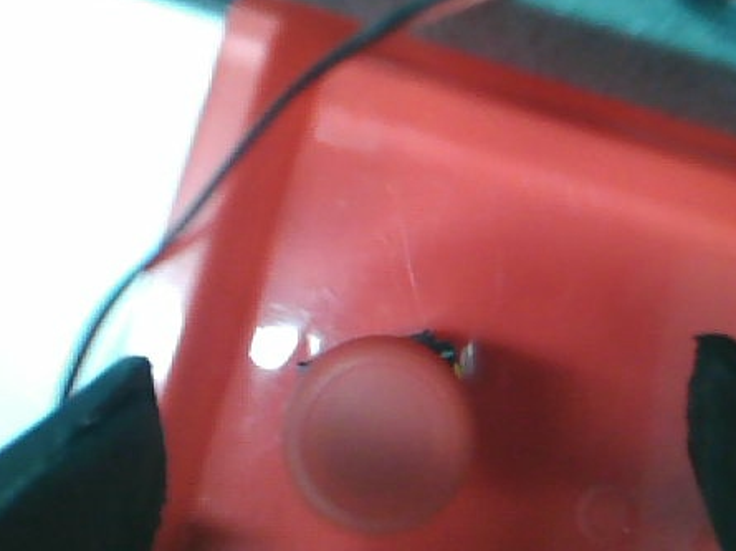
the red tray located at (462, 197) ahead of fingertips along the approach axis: 12.9 cm.
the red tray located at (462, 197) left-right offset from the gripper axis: Right 0.9 cm.
